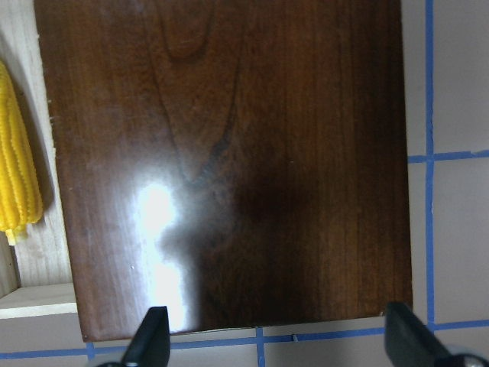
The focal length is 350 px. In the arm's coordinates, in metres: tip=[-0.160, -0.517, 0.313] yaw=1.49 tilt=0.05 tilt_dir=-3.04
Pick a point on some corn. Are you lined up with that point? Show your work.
Corn: pixel (17, 177)
Going straight down, the gripper lands at: (265, 250)
Gap right in the image ≈ -0.221 m
Gap up in the image ≈ 0.057 m
Image right, in the arm's axes = (cos(yaw), sin(yaw)) = (cos(1.49), sin(1.49)) = (0.081, 0.997)
Image up, in the arm's axes = (-sin(yaw), cos(yaw)) = (-0.997, 0.081)
Move = gap right × image right + gap up × image up = -0.221 × (0.081, 0.997) + 0.057 × (-0.997, 0.081) = (-0.075, -0.216) m
Goal = tip + move = (-0.160, -0.517) + (-0.075, -0.216) = (-0.235, -0.733) m
Distance to move = √((-0.075)² + (-0.216)²) = 0.229 m
Lined up (within 0.02 m)? 0.229 ≥ 0.02, so no
